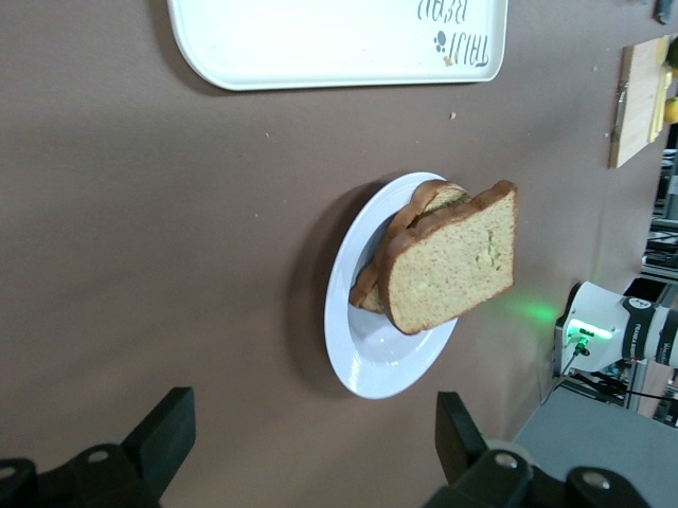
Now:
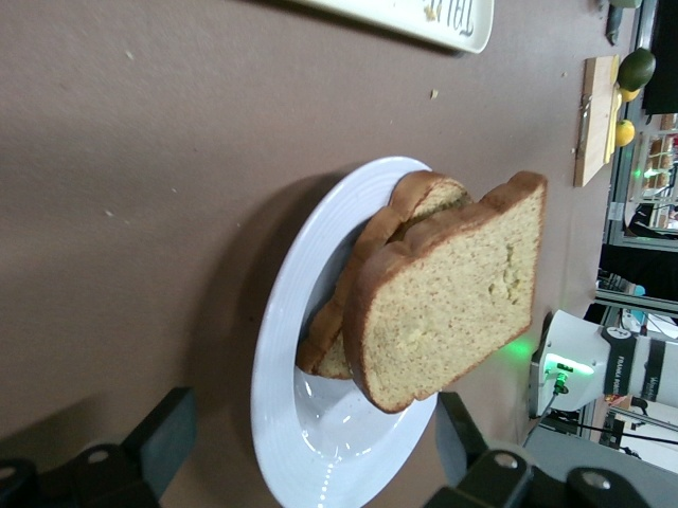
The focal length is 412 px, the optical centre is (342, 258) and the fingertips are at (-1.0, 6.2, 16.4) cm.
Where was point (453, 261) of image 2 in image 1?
[447, 241]
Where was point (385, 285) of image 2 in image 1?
[401, 254]
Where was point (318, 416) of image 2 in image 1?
[363, 336]
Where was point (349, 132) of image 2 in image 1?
[386, 154]
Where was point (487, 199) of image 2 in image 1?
[475, 200]
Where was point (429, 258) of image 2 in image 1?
[430, 239]
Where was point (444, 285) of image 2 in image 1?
[441, 255]
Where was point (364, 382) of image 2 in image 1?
[390, 313]
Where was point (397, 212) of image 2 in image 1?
[415, 208]
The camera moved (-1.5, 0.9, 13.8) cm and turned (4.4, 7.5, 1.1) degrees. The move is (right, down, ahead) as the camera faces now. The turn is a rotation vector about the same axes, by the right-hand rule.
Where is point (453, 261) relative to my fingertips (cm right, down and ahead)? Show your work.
Same point in image 1: (447, 241)
Lens distortion: small
Corrected for the turn = (447, 241) rotated by (-4.4, -7.5, -1.1) degrees = (391, 271)
Disparity in x = 391 - 453 = -62 px
Pixels from centre = 391 - 342 = 49 px
Depth = (focal length · move right - pixels from centre · move ahead) / disparity = (412 · (-1.5) - 49 · 13.8) / (-62) = (-618 - 676.2) / (-62) = -1294.2 / (-62) = 20.9 cm
Right of the camera = (x - centre x) · depth / focal length = (453 - 342) · 20.9 / 412 = 5.6 cm
Down from the camera = (y - centre y) · depth / focal length = (261 - 258) · 20.9 / 412 = 0.2 cm
Offset = (right, down, depth) - fingertips = (5.6, 0.2, 20.9) - (-1.0, 6.2, 16.4) = (6.6, -6.0, 4.5) cm
If I closed now, would that point be between the fingertips? no
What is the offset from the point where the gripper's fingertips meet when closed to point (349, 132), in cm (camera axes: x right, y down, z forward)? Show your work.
Same point in image 1: (386, 154)
Lens distortion: small
Corrected for the turn = (386, 154) rotated by (-4.4, -7.5, -1.1) degrees = (330, 187)
Disparity in y = 187 - 132 = 55 px
Pixels from centre = 187 - 258 = -71 px
Depth = (focal length · move down - pixels from centre · move ahead) / disparity = (412 · 0.9 - (-71) · 13.8) / 55 = (370.8 - (-979.8)) / 55 = 1350.6 / 55 = 24.6 cm
Right of the camera = (x - centre x) · depth / focal length = (349 - 342) · 24.6 / 412 = 0.4 cm
Down from the camera = (y - centre y) · depth / focal length = (132 - 258) · 24.6 / 412 = -7.5 cm
Offset = (right, down, depth) - fingertips = (0.4, -7.5, 24.6) - (-1.0, 6.2, 16.4) = (1.4, -13.7, 8.2) cm
If I closed now, would that point be between the fingertips? no
